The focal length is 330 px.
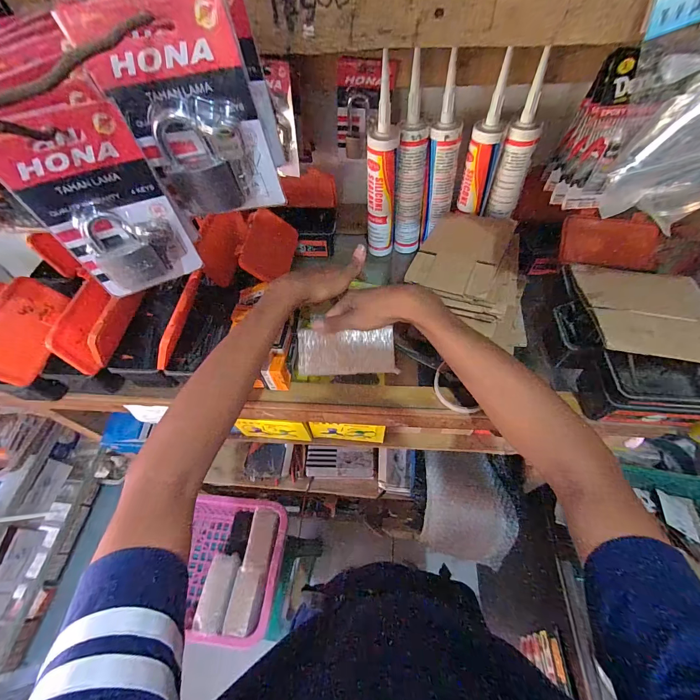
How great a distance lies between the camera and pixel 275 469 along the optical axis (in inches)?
35.78

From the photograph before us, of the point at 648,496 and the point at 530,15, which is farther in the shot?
the point at 648,496

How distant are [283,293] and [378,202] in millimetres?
268

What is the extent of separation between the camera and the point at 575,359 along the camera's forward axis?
0.459 meters

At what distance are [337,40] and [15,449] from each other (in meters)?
1.337

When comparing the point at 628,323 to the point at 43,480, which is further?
the point at 43,480

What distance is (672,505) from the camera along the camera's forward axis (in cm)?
65.4

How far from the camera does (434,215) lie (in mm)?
571

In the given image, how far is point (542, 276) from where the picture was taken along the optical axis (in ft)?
1.862

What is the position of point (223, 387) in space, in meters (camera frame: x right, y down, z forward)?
(-0.136, 0.040, 0.355)

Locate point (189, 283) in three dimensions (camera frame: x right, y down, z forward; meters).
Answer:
(-0.210, -0.087, 0.434)

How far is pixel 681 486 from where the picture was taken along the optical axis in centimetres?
65.7

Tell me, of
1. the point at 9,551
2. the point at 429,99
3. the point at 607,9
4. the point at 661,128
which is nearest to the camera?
the point at 607,9

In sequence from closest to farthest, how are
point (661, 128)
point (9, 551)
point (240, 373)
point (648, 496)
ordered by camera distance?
point (661, 128), point (240, 373), point (648, 496), point (9, 551)

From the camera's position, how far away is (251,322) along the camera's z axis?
380mm

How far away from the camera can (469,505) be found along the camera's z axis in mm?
705

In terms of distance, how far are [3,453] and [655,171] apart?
58.90 inches

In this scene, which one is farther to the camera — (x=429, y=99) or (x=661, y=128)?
(x=429, y=99)

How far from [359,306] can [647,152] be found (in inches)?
11.21

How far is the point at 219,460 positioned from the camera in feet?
3.137

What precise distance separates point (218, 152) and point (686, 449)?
114.4cm

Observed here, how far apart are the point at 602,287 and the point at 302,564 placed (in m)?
1.299

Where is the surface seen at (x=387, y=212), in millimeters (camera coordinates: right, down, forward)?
(64, -235, 564)
